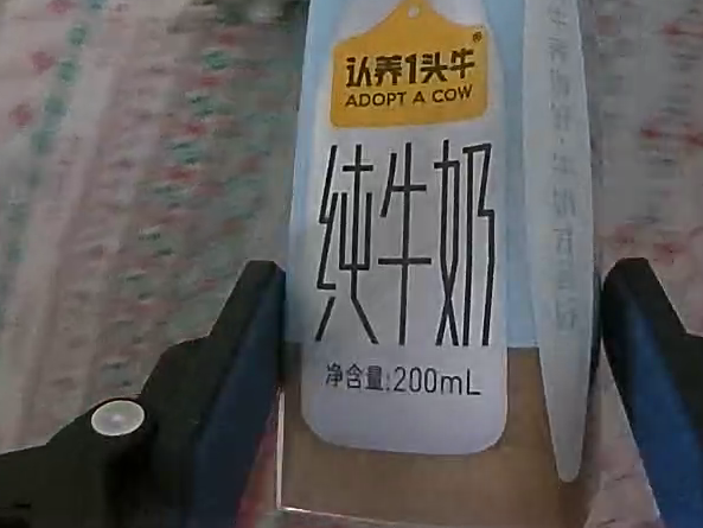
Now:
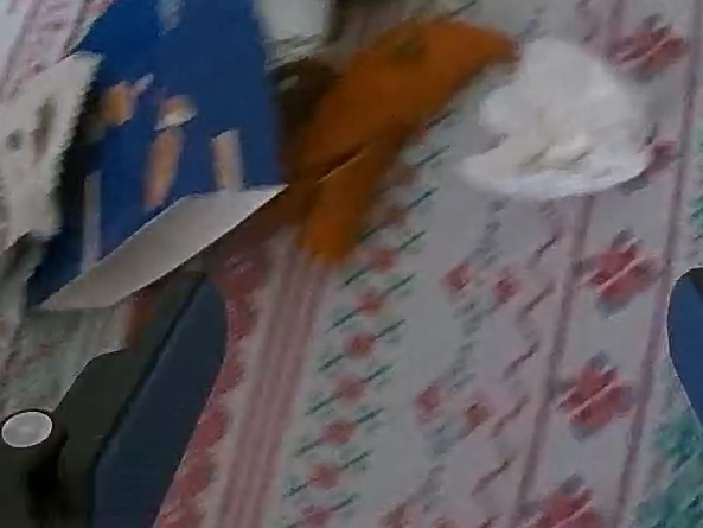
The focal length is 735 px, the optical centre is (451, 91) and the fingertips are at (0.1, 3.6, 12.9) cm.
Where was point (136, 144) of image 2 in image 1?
out of view
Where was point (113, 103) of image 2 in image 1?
out of view
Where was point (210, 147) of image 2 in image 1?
out of view
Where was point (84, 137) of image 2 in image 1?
out of view
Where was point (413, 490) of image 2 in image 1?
[665, 102]
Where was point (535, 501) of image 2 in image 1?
out of view
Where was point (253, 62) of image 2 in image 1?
out of view
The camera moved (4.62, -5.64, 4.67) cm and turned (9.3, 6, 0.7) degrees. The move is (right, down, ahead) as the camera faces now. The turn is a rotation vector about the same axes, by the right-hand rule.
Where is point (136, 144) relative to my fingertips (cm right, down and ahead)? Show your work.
Same point in image 1: out of view, so can't triangulate
Estimated depth: about 16.6 cm
Right of the camera: about -7.6 cm
Down from the camera: about 1.3 cm
Offset = (right, down, depth) - fingertips = (-7.6, 1.3, 16.6) - (0.1, 3.6, 12.9) = (-7.7, -2.3, 3.7) cm
Between the fingers? no
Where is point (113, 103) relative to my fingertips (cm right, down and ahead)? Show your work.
Same point in image 1: out of view, so can't triangulate
Estimated depth: about 18.1 cm
Right of the camera: about -9.0 cm
Down from the camera: about 0.3 cm
Offset = (right, down, depth) - fingertips = (-9.0, 0.3, 18.1) - (0.1, 3.6, 12.9) = (-9.1, -3.3, 5.2) cm
Between the fingers? no
